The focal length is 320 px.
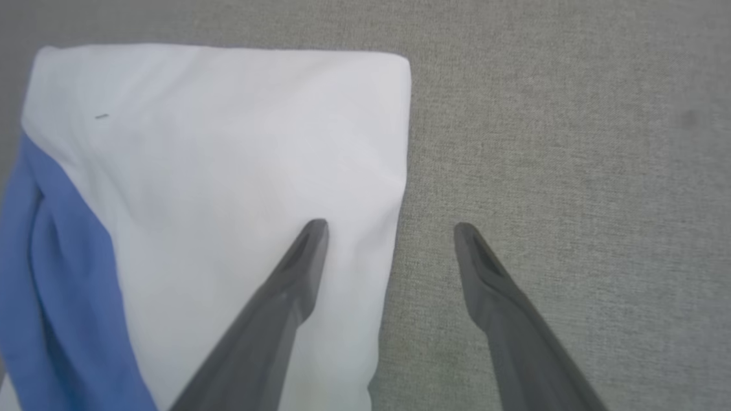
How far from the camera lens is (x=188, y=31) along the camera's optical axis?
0.664 ft

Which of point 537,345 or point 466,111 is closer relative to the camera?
point 537,345

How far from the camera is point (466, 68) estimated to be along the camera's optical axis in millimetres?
170

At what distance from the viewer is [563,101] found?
0.521ft

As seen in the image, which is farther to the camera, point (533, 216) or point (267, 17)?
point (267, 17)

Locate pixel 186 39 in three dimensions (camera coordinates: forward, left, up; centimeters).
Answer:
(19.7, 11.0, 10.3)

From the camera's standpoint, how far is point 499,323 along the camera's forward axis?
2.90 inches

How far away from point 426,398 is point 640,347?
0.095 meters

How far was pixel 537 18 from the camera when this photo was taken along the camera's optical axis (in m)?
0.175

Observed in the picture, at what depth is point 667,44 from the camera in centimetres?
16.2

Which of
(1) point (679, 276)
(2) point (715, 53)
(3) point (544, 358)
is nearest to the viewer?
(3) point (544, 358)

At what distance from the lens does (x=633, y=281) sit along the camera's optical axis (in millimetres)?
136

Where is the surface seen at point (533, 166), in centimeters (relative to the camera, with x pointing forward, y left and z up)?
(15.2, -8.3, 1.9)

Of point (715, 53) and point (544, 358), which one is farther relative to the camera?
point (715, 53)

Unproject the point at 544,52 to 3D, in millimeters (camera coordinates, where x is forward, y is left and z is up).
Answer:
(168, -98, 84)

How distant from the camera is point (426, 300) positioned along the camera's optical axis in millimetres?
144

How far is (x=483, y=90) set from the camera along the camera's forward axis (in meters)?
0.166

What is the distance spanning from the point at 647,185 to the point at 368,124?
136 mm

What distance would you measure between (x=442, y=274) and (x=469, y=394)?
0.052 meters

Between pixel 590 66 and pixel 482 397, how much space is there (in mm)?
175

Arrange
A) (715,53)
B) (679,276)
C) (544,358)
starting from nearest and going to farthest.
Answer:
(544,358), (679,276), (715,53)

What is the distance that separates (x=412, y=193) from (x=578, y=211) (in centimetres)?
7.8

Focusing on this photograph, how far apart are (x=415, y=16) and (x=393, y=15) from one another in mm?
13
